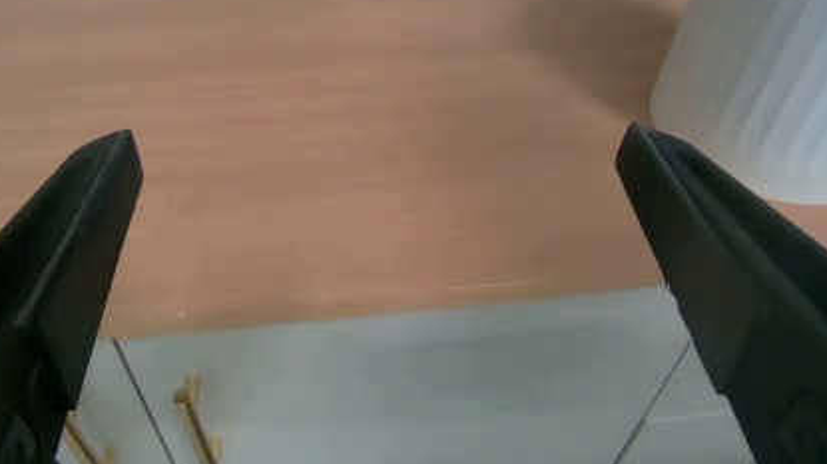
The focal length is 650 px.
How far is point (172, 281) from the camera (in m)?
0.386
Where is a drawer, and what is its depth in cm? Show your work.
Position in the image: (449, 409)
Opposite edges: (165, 441), (653, 393)
Span in pixels = √((653 − 165)² + (441 − 393)²) = 490 px
Physical span ≈ 39.9 cm
Depth = focal length × physical span ÷ span in pixels = 650 × 39.9 ÷ 490 = 52.9 cm
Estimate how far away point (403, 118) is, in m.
0.496
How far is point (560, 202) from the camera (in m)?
0.428
